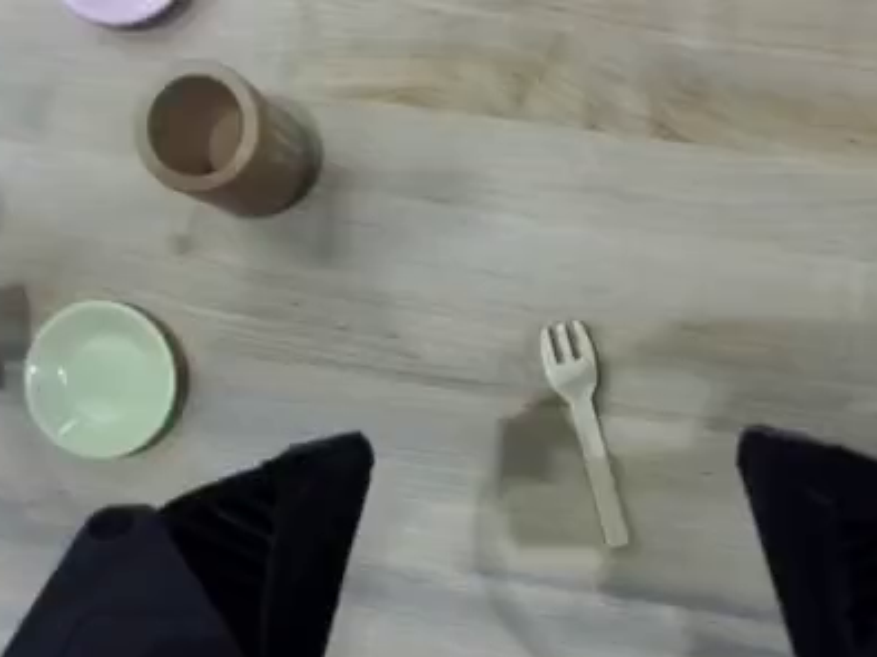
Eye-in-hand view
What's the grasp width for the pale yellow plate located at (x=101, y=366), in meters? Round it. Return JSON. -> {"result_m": 0.08}
